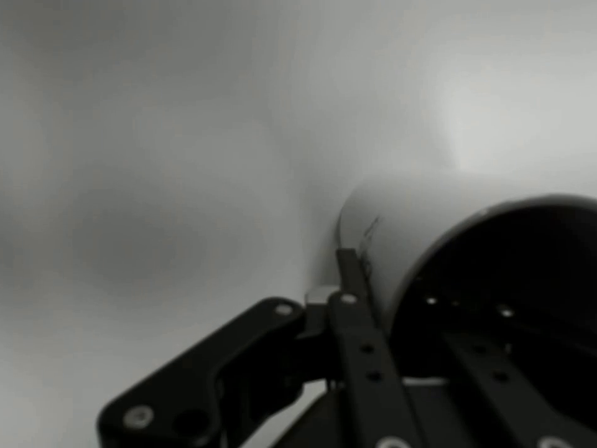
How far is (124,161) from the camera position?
0.737 ft

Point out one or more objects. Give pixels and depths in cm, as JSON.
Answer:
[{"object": "cup", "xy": [506, 249], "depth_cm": 19.5}]

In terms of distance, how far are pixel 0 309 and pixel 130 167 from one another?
10.7 cm

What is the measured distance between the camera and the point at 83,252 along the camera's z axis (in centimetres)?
23.6

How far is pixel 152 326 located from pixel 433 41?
0.675 feet

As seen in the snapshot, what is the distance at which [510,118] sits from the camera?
233 mm

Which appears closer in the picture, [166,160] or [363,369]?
[363,369]

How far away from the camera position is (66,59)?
0.690 feet

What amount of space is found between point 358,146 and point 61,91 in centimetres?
14.6

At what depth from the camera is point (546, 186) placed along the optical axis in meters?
0.245

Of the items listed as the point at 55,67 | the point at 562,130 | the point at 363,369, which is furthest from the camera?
the point at 562,130

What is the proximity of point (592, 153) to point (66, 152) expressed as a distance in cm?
26.7

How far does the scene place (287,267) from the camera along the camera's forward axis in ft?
0.806

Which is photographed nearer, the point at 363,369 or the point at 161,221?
the point at 363,369

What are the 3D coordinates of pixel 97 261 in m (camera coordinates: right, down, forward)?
(-0.106, 0.020, 0.237)

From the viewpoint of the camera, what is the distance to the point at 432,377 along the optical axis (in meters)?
0.110

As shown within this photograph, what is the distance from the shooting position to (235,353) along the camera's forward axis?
0.102m

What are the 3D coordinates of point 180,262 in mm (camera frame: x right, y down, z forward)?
(-63, 20, 241)
